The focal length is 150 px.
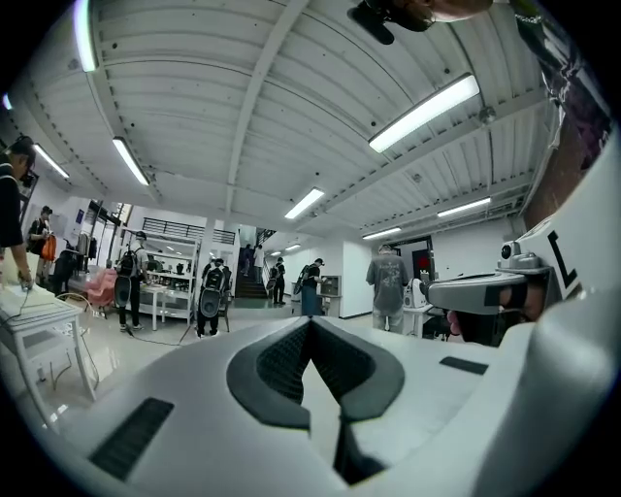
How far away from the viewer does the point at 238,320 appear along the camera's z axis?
3.142 meters

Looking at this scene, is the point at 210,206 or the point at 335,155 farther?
the point at 210,206

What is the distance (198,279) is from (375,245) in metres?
5.685

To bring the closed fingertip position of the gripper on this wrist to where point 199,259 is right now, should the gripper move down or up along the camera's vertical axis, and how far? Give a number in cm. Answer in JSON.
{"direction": "down", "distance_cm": 27.3}

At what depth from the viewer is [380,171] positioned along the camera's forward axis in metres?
1.997

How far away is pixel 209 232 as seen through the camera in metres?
3.303

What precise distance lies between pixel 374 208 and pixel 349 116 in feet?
7.763

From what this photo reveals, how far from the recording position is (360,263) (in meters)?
4.561

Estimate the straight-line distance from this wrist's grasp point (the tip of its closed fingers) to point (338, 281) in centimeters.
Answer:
421.1

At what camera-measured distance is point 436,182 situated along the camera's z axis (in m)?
2.054

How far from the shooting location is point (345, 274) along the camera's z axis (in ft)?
13.644

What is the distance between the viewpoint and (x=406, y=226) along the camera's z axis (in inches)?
159.78

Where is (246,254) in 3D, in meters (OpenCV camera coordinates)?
(-2.292, 0.325, 5.301)

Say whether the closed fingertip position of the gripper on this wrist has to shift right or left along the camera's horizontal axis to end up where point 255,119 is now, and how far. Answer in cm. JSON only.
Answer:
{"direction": "left", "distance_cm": 60.0}

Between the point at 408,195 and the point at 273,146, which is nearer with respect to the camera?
the point at 273,146

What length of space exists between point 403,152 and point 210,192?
3.666 meters

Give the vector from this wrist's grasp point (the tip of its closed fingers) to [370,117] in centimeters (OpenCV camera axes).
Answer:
(68.4, -147.2, 112.1)

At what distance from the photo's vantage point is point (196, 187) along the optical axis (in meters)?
2.551

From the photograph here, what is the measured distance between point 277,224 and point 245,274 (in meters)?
2.387

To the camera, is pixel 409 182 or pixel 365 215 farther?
pixel 365 215

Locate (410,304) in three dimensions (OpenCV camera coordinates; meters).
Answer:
(1.433, 0.806, 1.700)

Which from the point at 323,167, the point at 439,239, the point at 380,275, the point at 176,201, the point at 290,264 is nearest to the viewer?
the point at 380,275

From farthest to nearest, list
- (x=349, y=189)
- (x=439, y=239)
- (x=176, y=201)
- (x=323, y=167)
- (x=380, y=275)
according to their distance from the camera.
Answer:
1. (x=439, y=239)
2. (x=176, y=201)
3. (x=349, y=189)
4. (x=323, y=167)
5. (x=380, y=275)

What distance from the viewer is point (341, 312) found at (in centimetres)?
391.3

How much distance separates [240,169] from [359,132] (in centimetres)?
188.1

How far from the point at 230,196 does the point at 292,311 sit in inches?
134.60

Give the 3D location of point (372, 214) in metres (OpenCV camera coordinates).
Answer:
(1.679, -0.838, 3.565)
